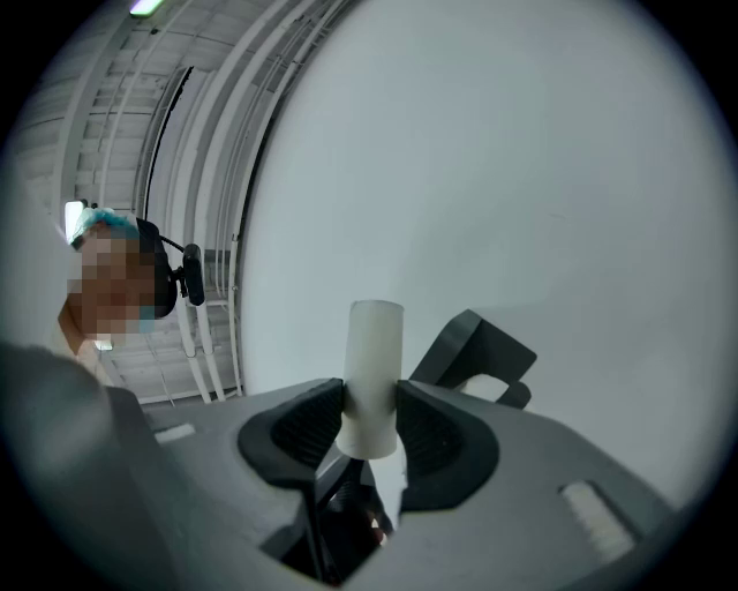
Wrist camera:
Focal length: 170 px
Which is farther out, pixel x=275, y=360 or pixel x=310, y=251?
pixel x=275, y=360
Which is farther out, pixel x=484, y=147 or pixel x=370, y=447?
pixel x=484, y=147
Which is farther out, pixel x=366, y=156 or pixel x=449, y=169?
pixel x=366, y=156
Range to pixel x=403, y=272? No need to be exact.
28 centimeters
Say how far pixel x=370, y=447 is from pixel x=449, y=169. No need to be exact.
34 centimeters
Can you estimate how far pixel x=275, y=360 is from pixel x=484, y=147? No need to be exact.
101 centimeters
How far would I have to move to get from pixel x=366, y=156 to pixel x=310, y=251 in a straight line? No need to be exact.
29 centimeters
